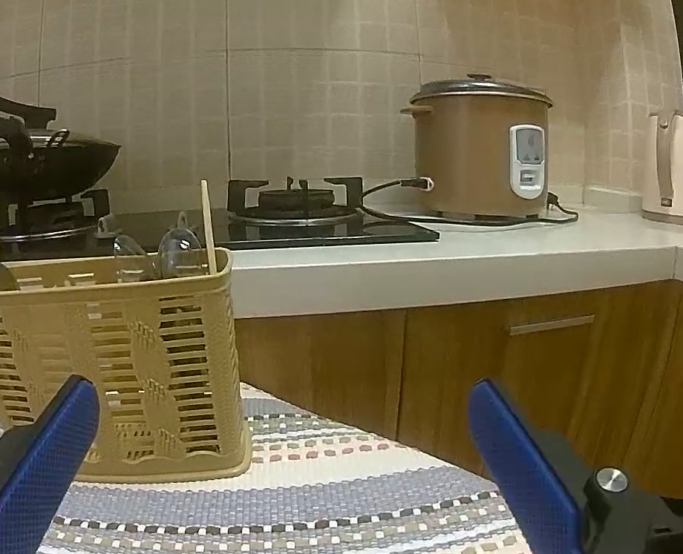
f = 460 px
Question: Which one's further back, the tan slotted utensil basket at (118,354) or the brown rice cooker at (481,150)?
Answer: the brown rice cooker

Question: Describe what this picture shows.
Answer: A gripper's two blue-padded fingers frame a kitchen scene with a tan plastic basket on a striped cloth, and behind it a white counter holding a gas stove and a brown cooker.

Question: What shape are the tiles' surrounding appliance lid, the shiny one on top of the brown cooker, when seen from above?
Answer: Round

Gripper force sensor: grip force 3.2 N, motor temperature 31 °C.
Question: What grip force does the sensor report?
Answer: The sensor reports a grip force of 3.2 N.

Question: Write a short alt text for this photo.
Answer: Kitchen counter with a stove and cooker, seen past a slotted basket and a pair of gripper fingers.

